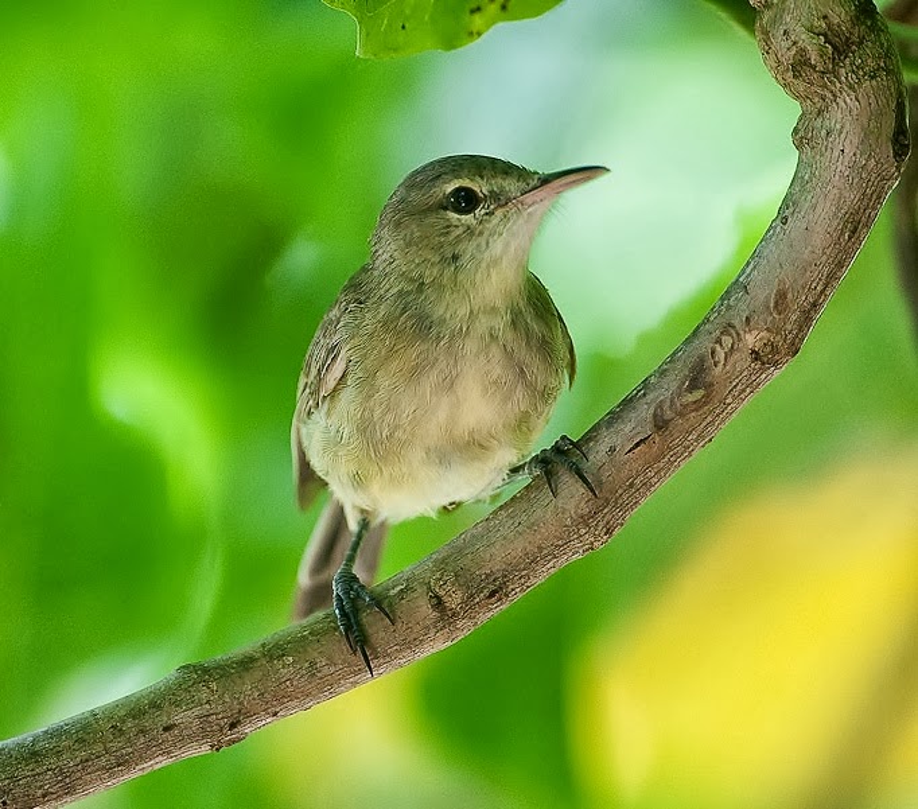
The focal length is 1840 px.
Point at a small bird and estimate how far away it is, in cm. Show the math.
Location: (428, 373)
Opposite edges: (339, 627), (513, 167)
Size in the image = sqrt((513 - 339)^2 + (627 - 167)^2) = 492 px
Physical size ≈ 7.7 cm
Depth = focal length * physical size / size in the image = 1840 * 7.7 / 492 = 28.8 cm
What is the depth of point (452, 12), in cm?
24.8
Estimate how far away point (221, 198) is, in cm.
31.3
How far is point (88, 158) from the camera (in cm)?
30.9
